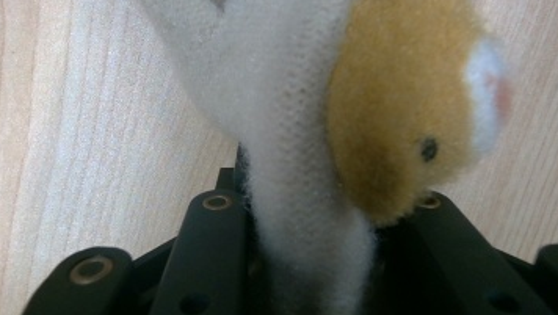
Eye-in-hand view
the point at x=239, y=307 camera depth (inches): 2
the point at x=536, y=228 camera depth (inches): 4
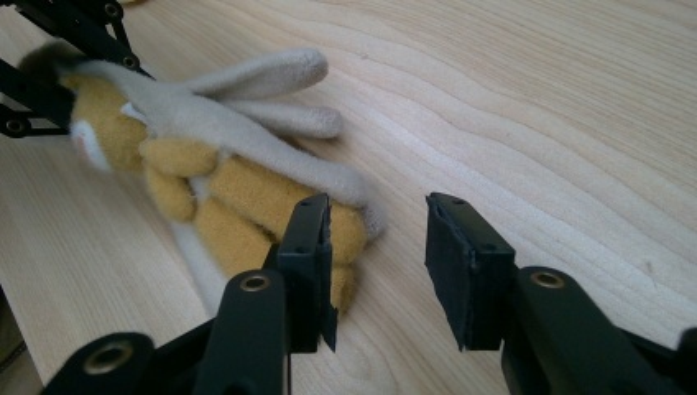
the point at x=267, y=102 camera depth (inches): 7
the point at x=600, y=71 camera depth (inches): 7
